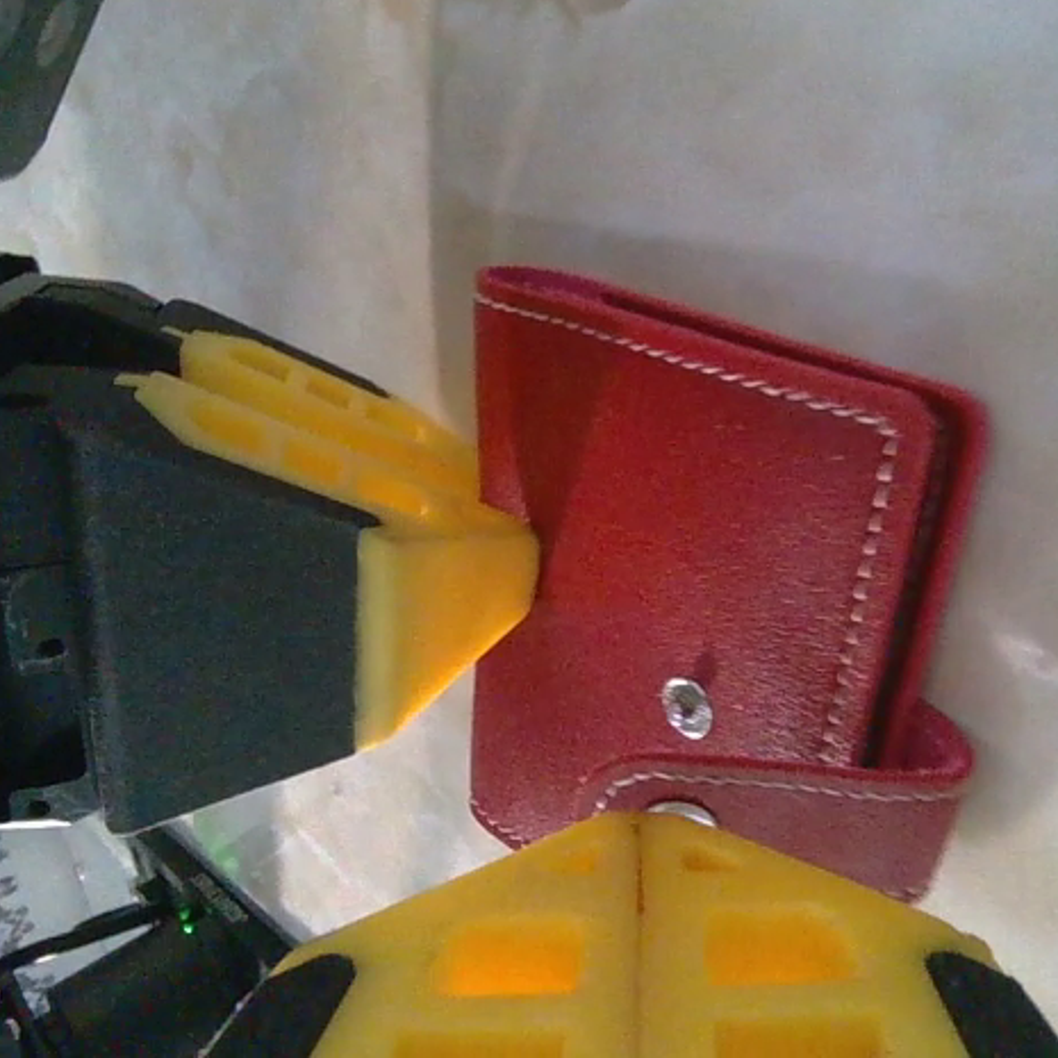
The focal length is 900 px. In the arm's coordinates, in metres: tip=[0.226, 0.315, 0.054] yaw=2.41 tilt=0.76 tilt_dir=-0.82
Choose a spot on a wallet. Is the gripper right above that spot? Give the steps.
Wallet: pixel (745, 499)
Going straight down, the gripper lands at: (732, 785)
Error right in the picture ≈ -0.011 m
Error up in the picture ≈ 0.029 m
Picture right, in the arm's axes = (cos(yaw), sin(yaw)) = (cos(2.41), sin(2.41)) = (-0.744, 0.668)
Picture up, in the arm's axes = (-sin(yaw), cos(yaw)) = (-0.668, -0.744)
Move = error right × picture right + error up × picture up = -0.011 × (-0.744, 0.668) + 0.029 × (-0.668, -0.744) = (-0.011, -0.029) m
Target = tip + move = (0.226, 0.315) + (-0.011, -0.029) = (0.215, 0.286) m
Length of the move = √((-0.011)² + (-0.029)²) = 0.031 m
Lined up (within 0.02 m)? 0.031 ≥ 0.02, so no
